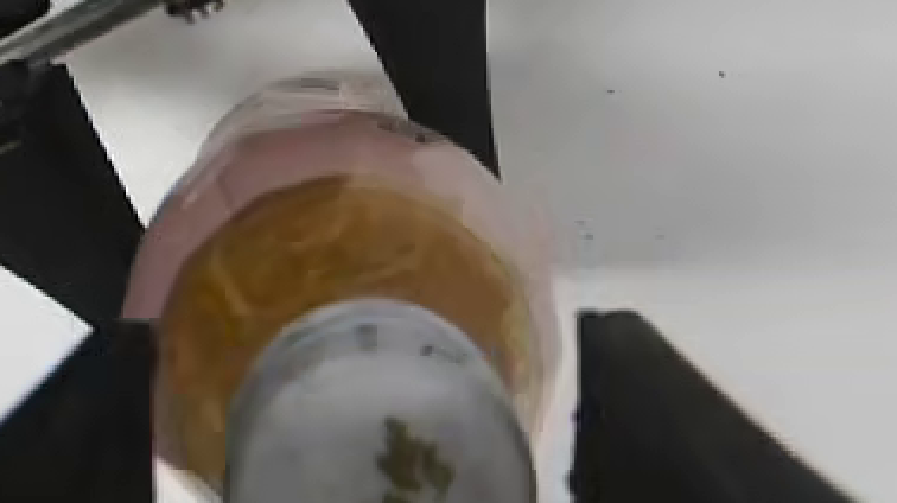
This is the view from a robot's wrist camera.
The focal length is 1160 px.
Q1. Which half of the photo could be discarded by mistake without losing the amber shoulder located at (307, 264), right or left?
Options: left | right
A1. right

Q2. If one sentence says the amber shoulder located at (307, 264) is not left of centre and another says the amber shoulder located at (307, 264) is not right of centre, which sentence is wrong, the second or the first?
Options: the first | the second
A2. the first

